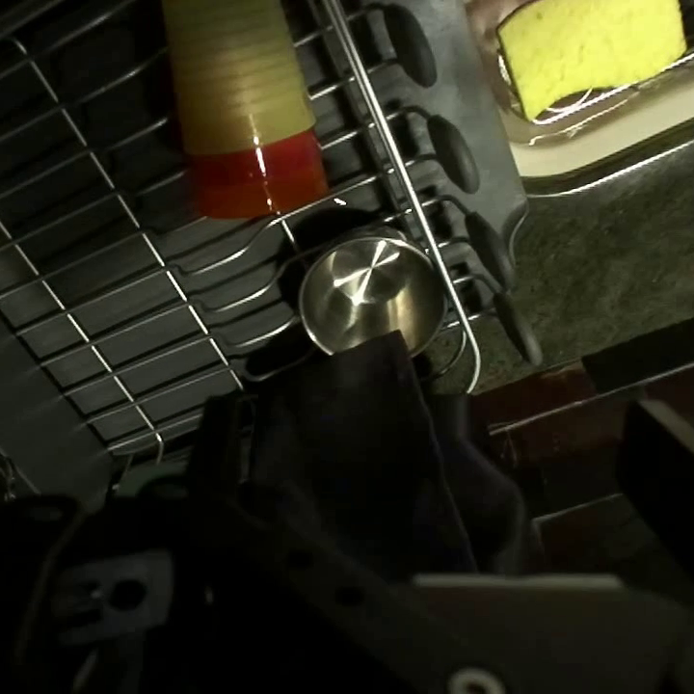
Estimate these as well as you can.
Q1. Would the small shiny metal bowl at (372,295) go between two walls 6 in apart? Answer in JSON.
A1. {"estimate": true}

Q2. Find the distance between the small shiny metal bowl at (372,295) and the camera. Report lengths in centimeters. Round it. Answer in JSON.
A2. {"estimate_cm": 46}

